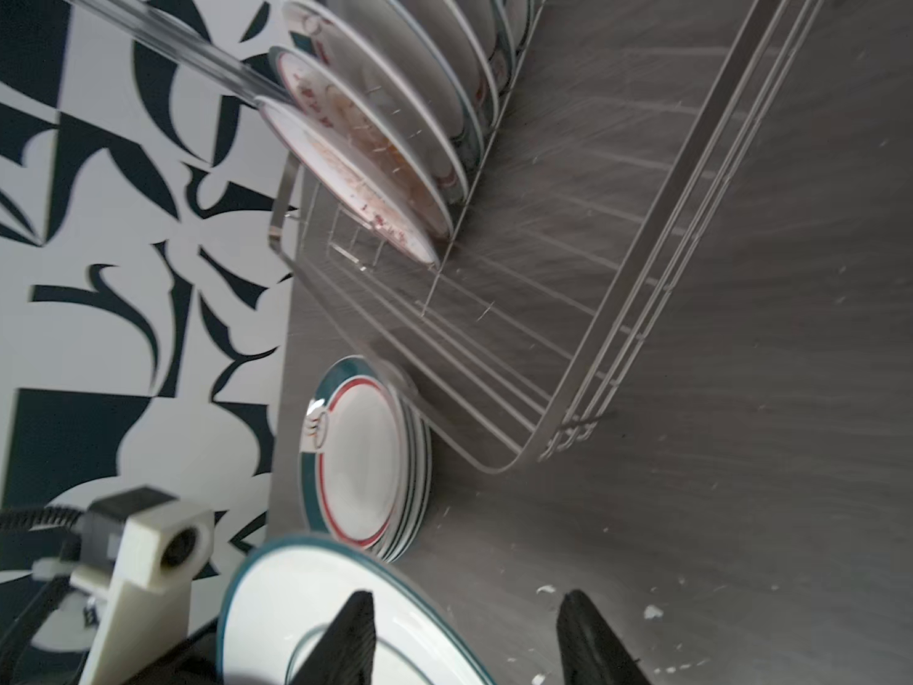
Question: Given the gripper's current pointing direction, how far ahead of the fingertips is the small plate at (354, 448)?
Answer: about 31.1cm

Question: Sideways distance, fingertips to the small plate at (354, 448)?
Answer: left by 12.4cm

Question: What forward advance puts the fingertips level with the dish rack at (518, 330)?
Answer: about 25.9cm

Question: what's the side-to-side gap from the fingers to the dish rack
Answer: right by 4.2cm

